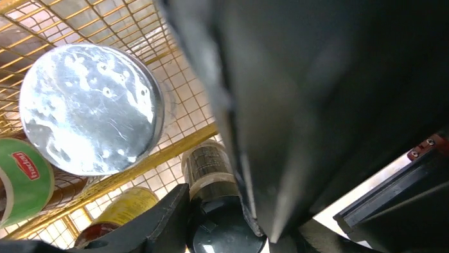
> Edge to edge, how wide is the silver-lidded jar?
2.3 inches
